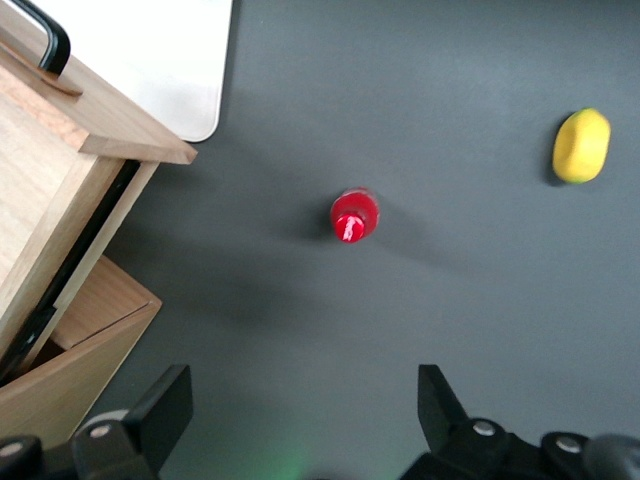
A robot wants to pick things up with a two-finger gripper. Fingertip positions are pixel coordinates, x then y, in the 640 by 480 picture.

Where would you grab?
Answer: [[331, 206], [377, 226]]

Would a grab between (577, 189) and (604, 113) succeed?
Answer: Yes

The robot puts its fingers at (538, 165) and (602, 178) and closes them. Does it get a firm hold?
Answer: Yes

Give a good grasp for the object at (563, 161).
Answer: [[541, 154], [607, 165]]

